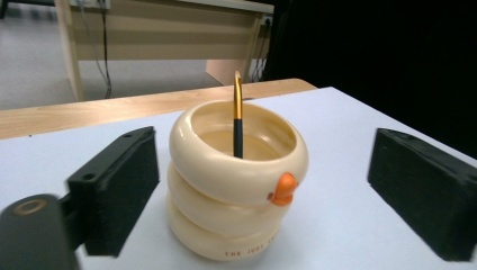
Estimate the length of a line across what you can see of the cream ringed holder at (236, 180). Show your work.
Physical size ≈ 12.6 cm
Edges: (190, 249), (261, 107)
Apparent size = √((261 − 190)² + (249 − 107)²) = 159 px
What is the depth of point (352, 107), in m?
0.519
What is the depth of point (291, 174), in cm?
15.0
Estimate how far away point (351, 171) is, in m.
0.326
